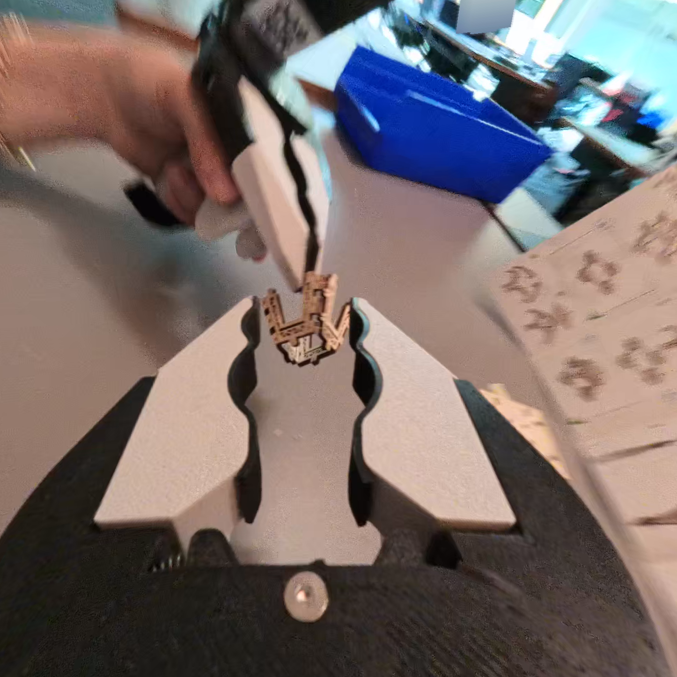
**How long would a straight line from the spot at pixel (517, 435) to the spot at pixel (406, 368) be (centimeters)? Roughly is fine.**
about 3 cm

**Between the spot at pixel (426, 523) and the spot at pixel (209, 78), how far is it (centimeters)? Roughly is fine.**
about 19 cm

**Would you say the spot at pixel (397, 202) lies more than 80 cm from where the camera is? True or false?**
false

**whats closer to the camera the spot at pixel (426, 523) or the spot at pixel (209, 78)**
the spot at pixel (426, 523)

